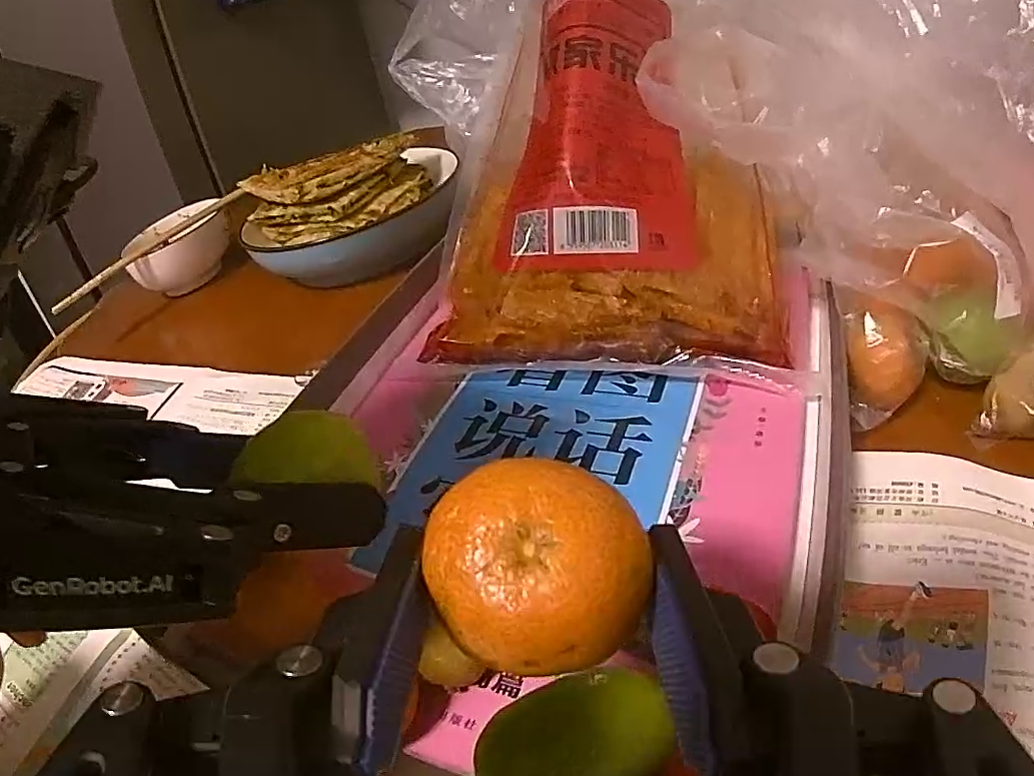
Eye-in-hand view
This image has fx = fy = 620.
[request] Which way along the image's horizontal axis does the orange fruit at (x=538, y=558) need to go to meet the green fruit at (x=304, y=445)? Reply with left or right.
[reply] left
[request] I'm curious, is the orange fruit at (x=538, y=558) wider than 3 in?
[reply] no
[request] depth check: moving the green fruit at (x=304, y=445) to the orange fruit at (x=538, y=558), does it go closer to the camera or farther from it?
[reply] closer
